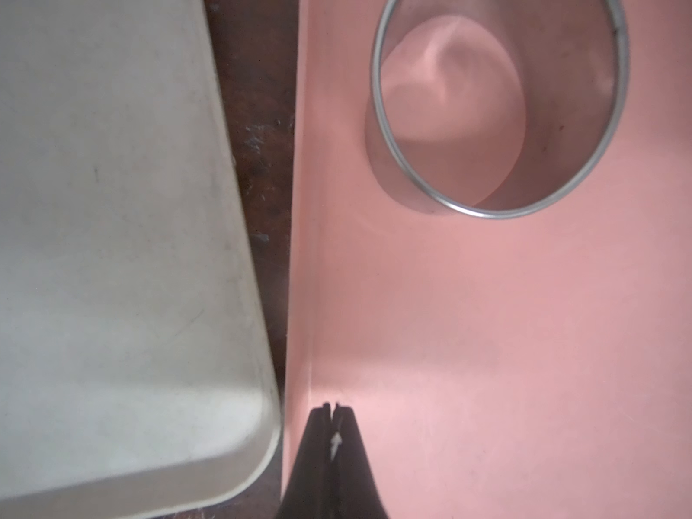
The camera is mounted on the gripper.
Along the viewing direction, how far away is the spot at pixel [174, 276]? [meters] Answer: 0.110
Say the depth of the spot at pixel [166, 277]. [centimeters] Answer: 11.0
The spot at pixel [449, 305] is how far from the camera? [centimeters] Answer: 12.2
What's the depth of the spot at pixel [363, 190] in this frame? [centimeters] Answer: 11.3
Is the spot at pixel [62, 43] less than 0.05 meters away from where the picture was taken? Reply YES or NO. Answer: NO
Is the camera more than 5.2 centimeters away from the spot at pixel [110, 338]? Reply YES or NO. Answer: YES
